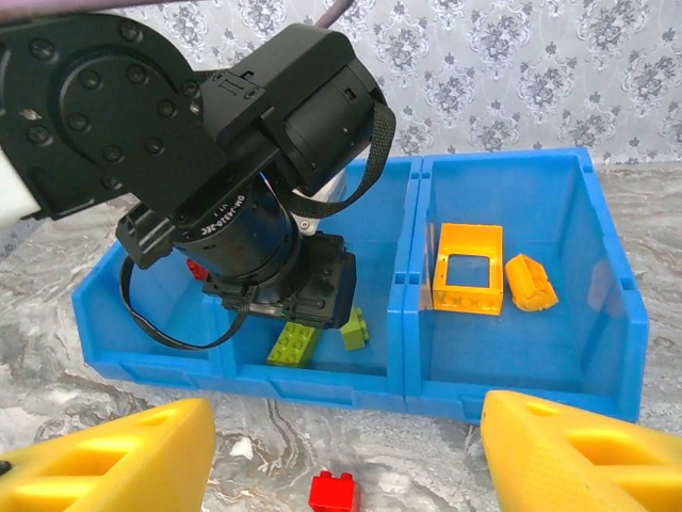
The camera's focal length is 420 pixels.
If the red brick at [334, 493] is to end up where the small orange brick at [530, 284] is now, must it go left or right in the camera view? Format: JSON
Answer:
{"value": "right"}
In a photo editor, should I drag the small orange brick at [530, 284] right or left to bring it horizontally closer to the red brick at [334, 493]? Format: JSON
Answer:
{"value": "left"}
